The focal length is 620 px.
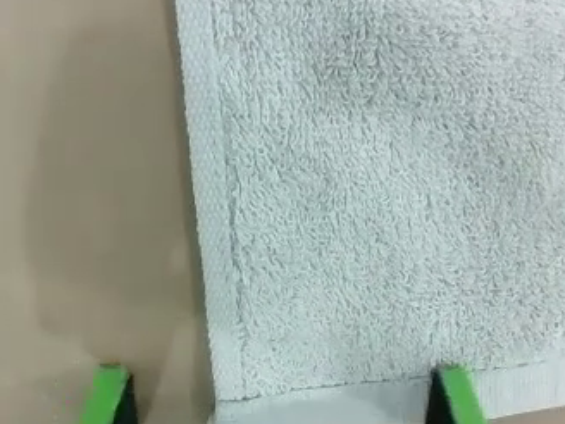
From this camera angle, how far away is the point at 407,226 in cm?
13.5

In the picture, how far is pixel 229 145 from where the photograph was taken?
12.5 cm

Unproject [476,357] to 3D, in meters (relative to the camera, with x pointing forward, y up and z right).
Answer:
(0.149, -0.036, 0.049)

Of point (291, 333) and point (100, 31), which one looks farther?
point (291, 333)

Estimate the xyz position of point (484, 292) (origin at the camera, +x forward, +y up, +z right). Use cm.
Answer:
(14.2, -1.9, 4.8)

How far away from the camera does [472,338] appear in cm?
14.6

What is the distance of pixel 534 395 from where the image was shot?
0.16 metres

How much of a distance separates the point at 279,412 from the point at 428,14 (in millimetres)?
99

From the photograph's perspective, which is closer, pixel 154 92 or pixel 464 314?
pixel 154 92

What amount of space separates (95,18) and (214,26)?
0.02m

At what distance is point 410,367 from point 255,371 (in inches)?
1.50

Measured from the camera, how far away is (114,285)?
134mm

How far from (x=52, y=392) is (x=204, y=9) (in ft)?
0.32

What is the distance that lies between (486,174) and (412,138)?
0.02 meters

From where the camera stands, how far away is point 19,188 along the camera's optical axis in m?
0.12

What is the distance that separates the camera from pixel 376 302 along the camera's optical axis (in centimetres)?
14.0

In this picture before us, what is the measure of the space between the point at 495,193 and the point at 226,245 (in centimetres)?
6.0

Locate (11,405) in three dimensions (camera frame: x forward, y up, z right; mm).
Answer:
(145, -50, -70)

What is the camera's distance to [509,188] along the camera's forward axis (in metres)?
0.13

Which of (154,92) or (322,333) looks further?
(322,333)

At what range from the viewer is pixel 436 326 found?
144 millimetres
